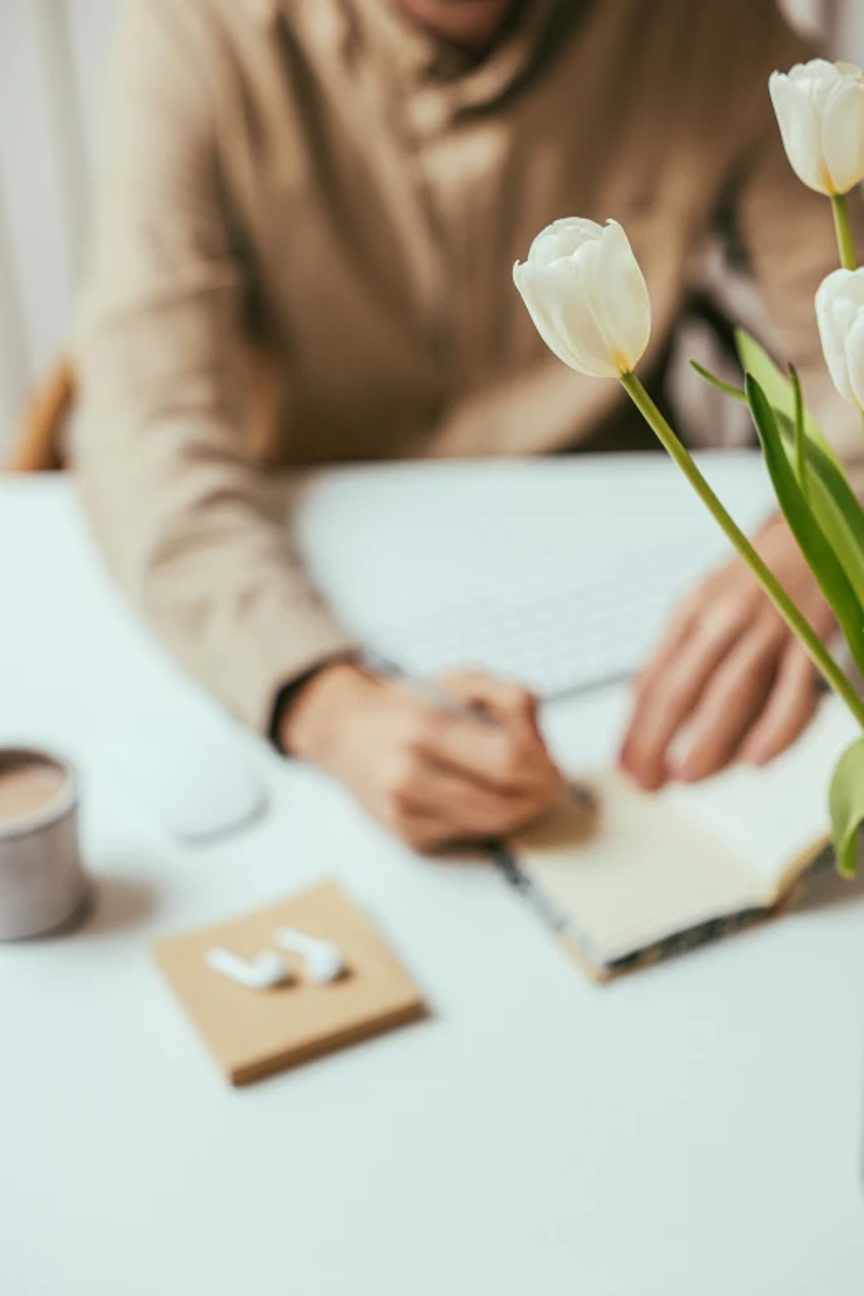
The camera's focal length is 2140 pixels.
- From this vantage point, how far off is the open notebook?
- approximately 103.7 cm
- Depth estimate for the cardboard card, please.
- approximately 95.7 cm
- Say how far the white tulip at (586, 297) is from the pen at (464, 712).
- approximately 42.9 cm
